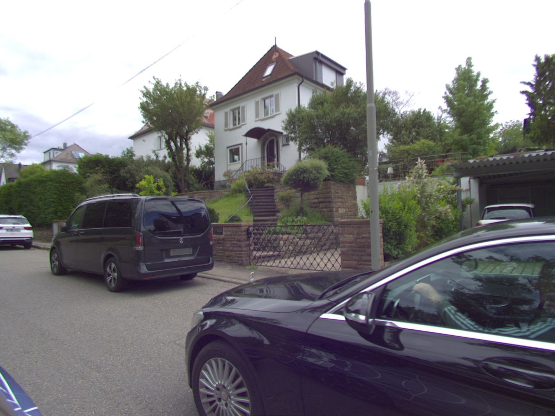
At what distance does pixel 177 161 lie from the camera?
24.6 metres

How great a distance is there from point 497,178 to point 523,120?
25075mm

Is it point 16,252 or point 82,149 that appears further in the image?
point 82,149

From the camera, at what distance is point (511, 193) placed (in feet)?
47.0

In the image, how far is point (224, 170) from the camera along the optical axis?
84.4 feet

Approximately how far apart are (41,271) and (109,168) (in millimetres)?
15237

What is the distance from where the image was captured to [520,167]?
10.9m

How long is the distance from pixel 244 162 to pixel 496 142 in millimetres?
14977

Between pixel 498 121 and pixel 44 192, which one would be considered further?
pixel 44 192

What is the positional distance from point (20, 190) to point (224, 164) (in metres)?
14.5

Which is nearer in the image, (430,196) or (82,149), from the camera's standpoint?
(430,196)

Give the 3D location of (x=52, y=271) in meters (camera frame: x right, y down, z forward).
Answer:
(-5.72, 1.58, 8.80)

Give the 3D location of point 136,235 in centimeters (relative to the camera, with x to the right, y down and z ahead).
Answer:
(-251, 48, 618)

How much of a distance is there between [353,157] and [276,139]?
7.85 m

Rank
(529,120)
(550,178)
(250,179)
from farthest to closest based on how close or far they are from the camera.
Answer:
1. (529,120)
2. (250,179)
3. (550,178)

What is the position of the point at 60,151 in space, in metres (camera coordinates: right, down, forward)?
(-34.90, -8.85, 55.47)

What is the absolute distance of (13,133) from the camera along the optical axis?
48421mm

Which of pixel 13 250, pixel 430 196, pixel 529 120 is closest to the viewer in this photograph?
pixel 430 196

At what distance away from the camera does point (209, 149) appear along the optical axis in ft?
93.1

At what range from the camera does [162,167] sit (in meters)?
21.7

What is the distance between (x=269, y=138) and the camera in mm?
22980

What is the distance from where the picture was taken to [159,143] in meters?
32.7

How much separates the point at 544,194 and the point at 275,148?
1569 cm
